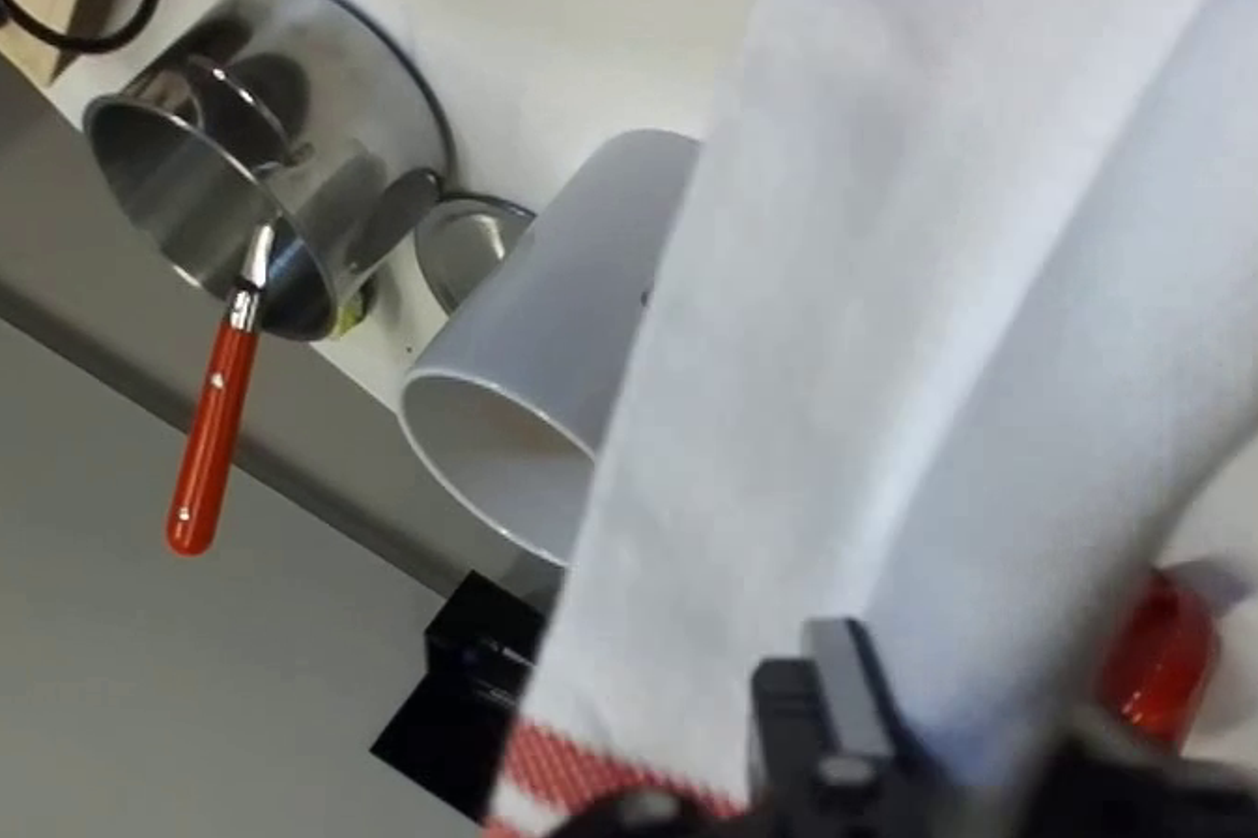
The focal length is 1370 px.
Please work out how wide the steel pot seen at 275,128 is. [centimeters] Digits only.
10.1
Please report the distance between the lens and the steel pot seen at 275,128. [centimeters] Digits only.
40.4
